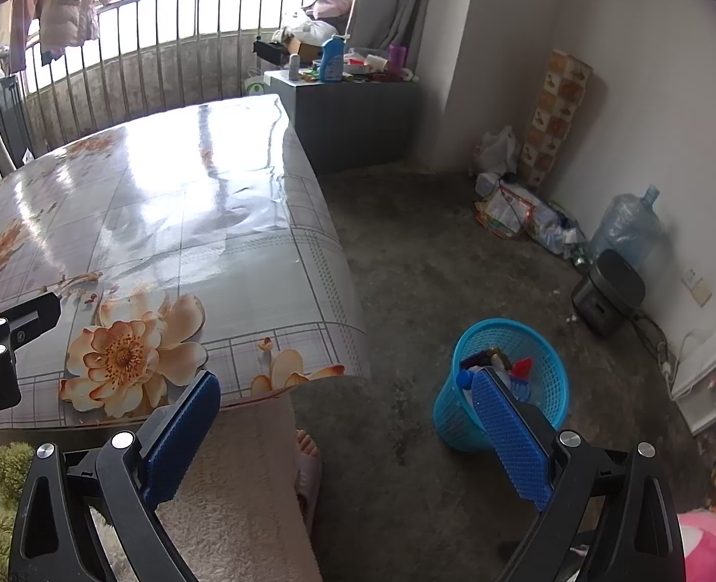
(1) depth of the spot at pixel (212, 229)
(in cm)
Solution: 23.6 cm
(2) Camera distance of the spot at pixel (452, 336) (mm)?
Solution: 771 mm
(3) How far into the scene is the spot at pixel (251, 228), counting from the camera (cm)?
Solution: 24.1 cm
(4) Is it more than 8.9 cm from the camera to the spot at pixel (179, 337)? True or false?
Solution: True
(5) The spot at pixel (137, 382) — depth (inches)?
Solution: 5.7 in
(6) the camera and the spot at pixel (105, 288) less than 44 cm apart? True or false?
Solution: True
